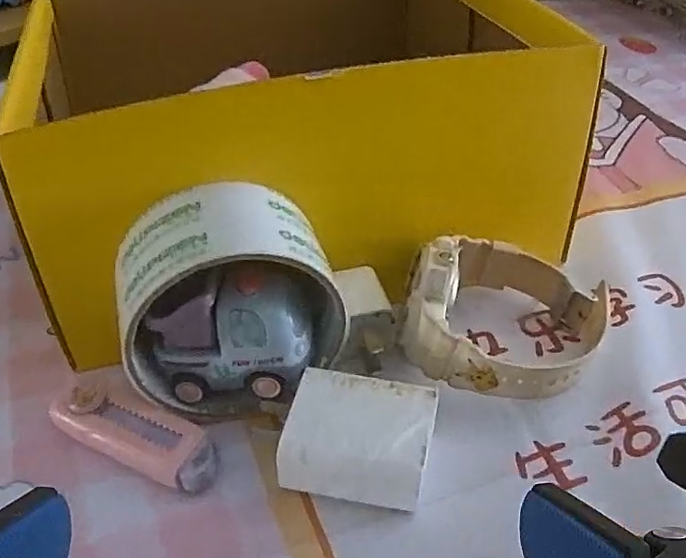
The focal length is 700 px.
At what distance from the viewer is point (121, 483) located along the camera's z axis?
0.807ft

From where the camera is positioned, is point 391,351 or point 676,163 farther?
point 676,163

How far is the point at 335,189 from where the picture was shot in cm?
27.0

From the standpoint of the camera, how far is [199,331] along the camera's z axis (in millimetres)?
247

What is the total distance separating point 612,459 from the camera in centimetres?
25.3

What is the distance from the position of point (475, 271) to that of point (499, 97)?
82 millimetres

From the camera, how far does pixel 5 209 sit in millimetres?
387

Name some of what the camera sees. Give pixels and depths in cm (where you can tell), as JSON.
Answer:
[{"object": "yellow box", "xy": [296, 164], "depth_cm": 25.7}, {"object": "tape roll", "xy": [226, 277]}, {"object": "toy car", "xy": [235, 347], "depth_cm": 24.7}]

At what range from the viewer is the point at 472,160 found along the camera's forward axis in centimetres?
27.9

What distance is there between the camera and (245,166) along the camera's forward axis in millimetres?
250

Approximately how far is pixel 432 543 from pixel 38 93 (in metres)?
0.245

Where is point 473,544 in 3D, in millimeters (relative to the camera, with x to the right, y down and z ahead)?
(46, 91, 228)

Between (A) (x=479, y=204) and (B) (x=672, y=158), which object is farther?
(B) (x=672, y=158)

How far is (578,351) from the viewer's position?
29.7cm

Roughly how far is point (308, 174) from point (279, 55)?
21.1cm

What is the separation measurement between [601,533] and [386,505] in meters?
0.136

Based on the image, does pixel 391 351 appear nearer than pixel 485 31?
Yes

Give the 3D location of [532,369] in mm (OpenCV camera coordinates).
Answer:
(72, 34, 258)
